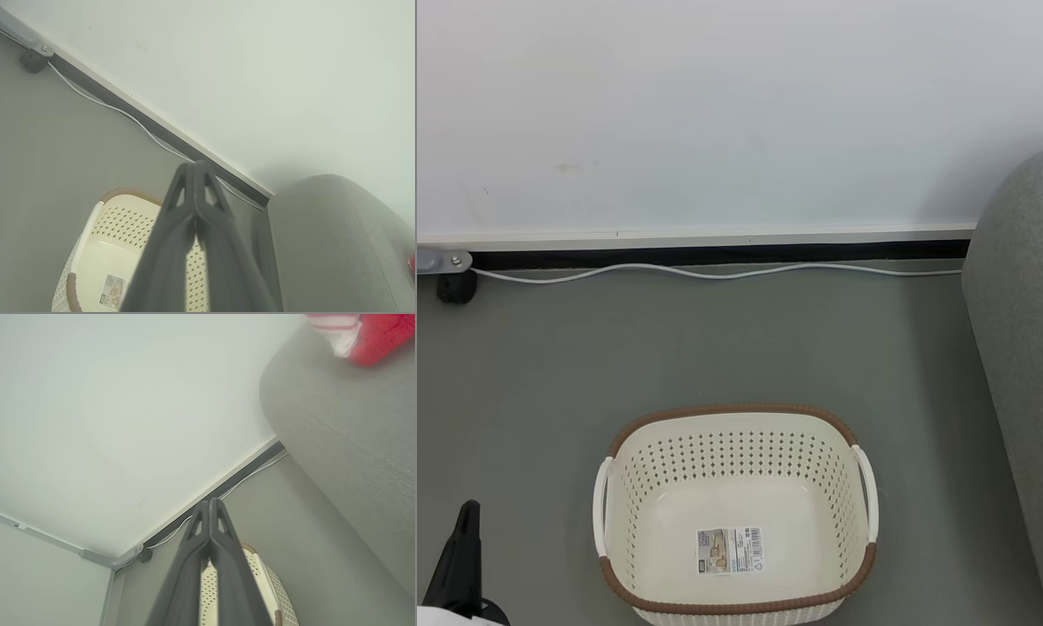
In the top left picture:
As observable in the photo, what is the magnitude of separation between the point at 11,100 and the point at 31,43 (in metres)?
0.17

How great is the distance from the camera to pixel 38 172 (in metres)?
0.55

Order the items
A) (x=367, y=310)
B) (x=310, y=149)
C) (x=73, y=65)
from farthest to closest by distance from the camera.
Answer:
(x=310, y=149)
(x=73, y=65)
(x=367, y=310)

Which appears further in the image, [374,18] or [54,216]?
[374,18]

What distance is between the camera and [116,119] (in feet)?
2.63

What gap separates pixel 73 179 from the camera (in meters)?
0.60

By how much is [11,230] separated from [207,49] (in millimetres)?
580

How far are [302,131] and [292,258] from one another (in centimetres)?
37.2

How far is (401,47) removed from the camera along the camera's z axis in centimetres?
64.9

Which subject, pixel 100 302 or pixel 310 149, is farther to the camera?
pixel 310 149

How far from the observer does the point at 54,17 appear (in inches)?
26.56

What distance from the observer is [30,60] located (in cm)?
66.8

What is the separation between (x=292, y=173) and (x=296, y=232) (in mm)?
284

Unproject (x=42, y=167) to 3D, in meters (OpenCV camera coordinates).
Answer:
(-0.347, 0.025, 0.565)

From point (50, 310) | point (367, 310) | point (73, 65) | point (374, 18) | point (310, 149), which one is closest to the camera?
point (50, 310)

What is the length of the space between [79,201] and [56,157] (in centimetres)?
11.7

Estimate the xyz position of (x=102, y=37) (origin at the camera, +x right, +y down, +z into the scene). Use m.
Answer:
(-0.275, -0.311, 0.701)

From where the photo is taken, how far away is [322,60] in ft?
2.26

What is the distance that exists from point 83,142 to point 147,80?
247mm

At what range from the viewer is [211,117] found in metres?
0.83

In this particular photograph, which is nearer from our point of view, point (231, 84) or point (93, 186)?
point (93, 186)

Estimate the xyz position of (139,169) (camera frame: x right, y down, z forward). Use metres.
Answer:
(-0.184, 0.036, 0.750)

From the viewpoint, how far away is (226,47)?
69.2cm
